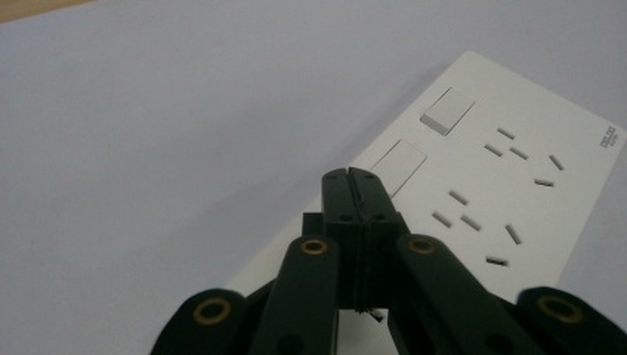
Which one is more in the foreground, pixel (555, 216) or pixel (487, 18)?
Of pixel (555, 216) and pixel (487, 18), the one in front from the camera's view is pixel (555, 216).

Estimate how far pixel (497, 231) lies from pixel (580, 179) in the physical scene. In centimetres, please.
Straight-line distance, pixel (580, 179) to pixel (497, 231): 4.9cm.

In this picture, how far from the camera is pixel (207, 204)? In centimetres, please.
The camera sees pixel (207, 204) at a depth of 15.0cm.

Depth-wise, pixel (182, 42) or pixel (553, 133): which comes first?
Of pixel (182, 42) and pixel (553, 133), the camera is closer to pixel (553, 133).

